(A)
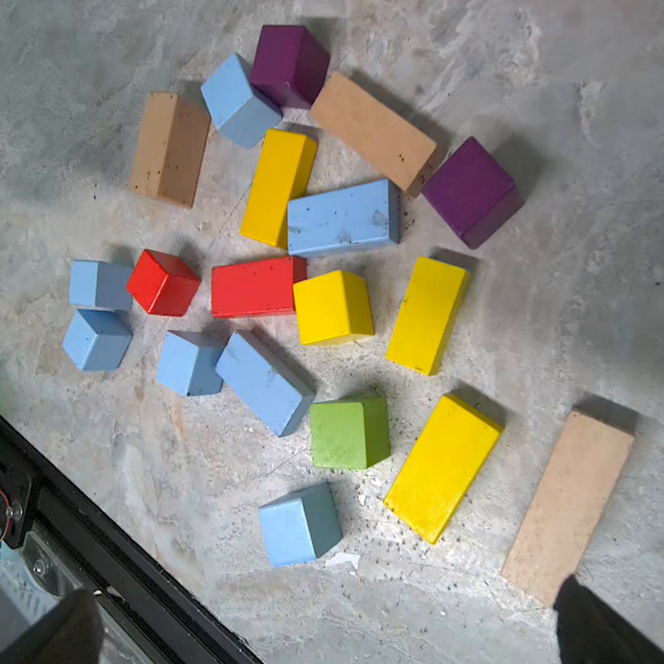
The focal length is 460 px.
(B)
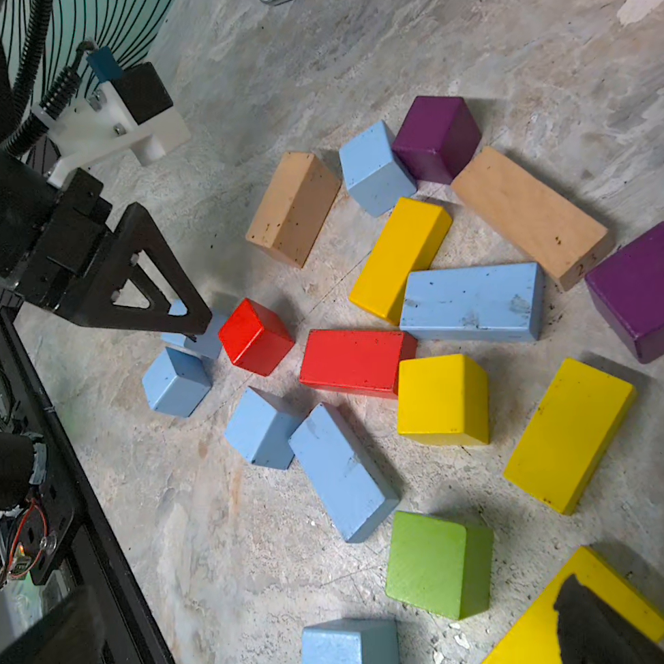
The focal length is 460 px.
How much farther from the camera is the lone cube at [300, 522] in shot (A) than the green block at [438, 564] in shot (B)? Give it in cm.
6.9
